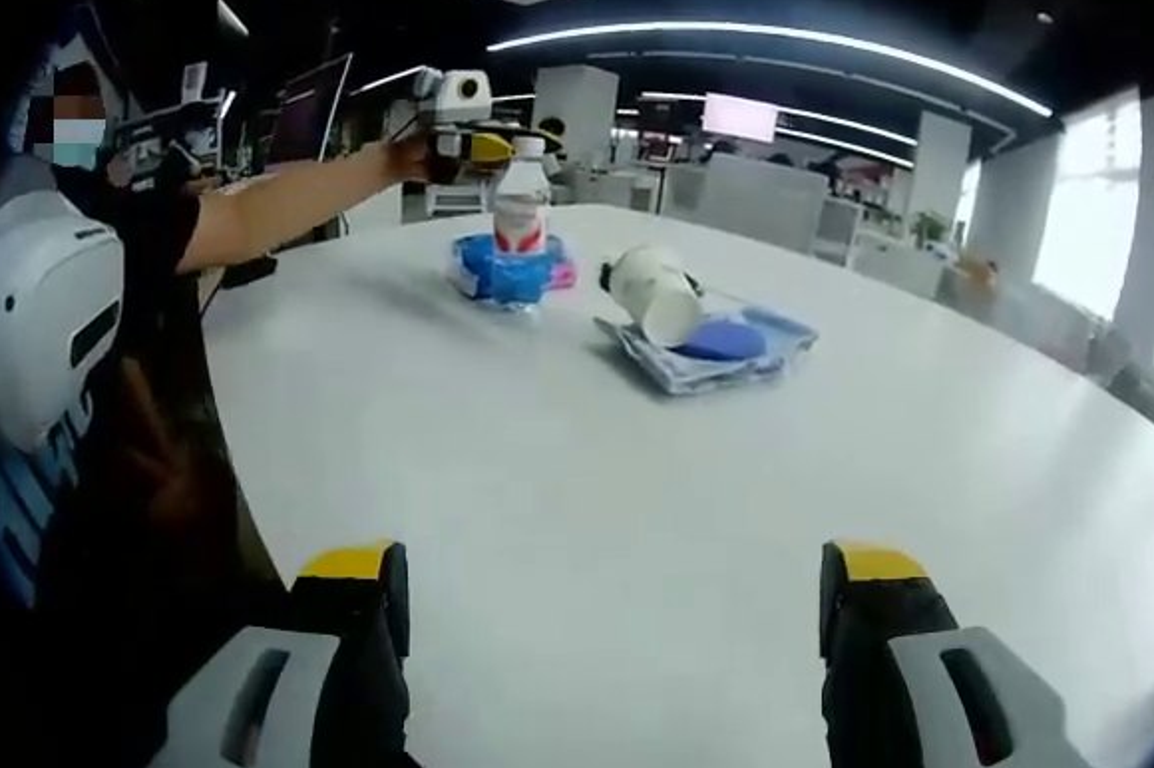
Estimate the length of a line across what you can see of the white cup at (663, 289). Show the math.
Physical size ≈ 5.8 cm
Endpoints: (633, 315), (684, 273)
Size in pixels = √((684 − 633)² + (315 − 273)²) = 66 px
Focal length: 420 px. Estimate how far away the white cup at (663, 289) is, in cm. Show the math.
Depth = focal length × physical size ÷ size in pixels = 420 × 5.8 ÷ 66 = 36.9 cm
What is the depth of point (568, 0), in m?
3.233
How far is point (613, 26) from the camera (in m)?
3.523
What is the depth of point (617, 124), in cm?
503.4
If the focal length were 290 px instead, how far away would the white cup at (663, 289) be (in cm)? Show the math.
Depth = focal length × physical size ÷ size in pixels = 290 × 5.8 ÷ 66 = 25.5 cm
